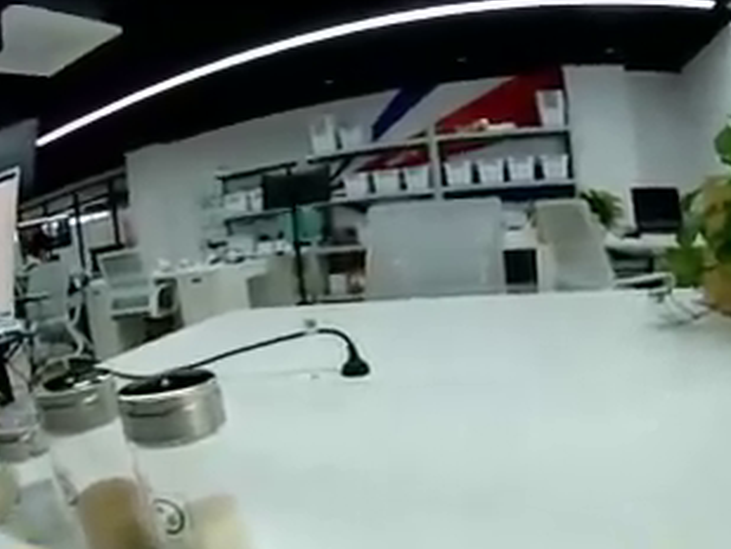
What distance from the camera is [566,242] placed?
197.5 centimetres

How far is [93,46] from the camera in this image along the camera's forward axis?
9.683ft

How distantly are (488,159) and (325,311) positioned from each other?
4321mm

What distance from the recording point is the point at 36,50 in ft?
8.674

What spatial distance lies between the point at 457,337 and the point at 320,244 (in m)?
4.653

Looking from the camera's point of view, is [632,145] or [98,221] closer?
[632,145]

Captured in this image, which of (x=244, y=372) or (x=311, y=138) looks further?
(x=311, y=138)

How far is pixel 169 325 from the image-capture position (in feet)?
12.479

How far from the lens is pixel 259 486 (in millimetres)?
363

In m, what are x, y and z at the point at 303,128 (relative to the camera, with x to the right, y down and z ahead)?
(-0.697, -1.710, 5.629)

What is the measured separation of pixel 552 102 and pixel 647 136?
1.064 metres

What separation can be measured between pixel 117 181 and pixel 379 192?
3.253 meters

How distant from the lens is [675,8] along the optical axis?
3714 mm

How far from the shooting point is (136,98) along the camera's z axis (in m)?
4.212

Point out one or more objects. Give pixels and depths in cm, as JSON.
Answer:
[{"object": "bench", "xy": [542, 491], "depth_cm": 31.4}]

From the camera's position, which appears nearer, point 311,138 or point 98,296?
point 98,296

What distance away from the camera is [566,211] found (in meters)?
1.928

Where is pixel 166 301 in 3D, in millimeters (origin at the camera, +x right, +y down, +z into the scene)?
(-1579, 189, 3757)
